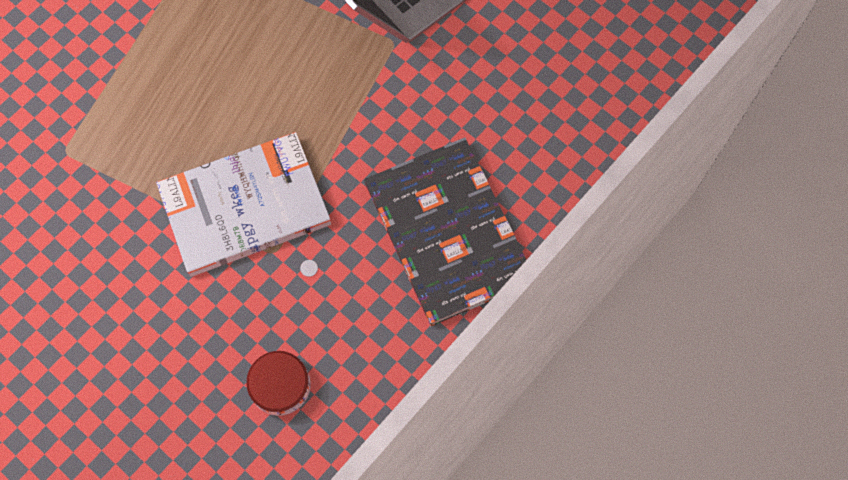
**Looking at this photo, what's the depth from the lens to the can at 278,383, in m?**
approximately 1.49 meters

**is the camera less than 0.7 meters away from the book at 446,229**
no

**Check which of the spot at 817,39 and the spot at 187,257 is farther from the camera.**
the spot at 817,39

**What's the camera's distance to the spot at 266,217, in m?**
approximately 1.58 meters

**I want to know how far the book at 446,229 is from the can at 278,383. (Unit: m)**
approximately 0.32 meters

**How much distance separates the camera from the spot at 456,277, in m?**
approximately 1.55 meters

